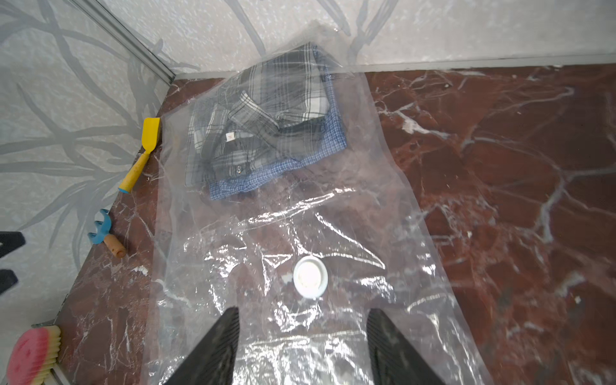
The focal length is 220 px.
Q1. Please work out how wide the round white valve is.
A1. 2.0 inches

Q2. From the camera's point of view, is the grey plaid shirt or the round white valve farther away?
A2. the grey plaid shirt

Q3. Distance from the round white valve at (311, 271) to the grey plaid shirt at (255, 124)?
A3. 10.6 inches

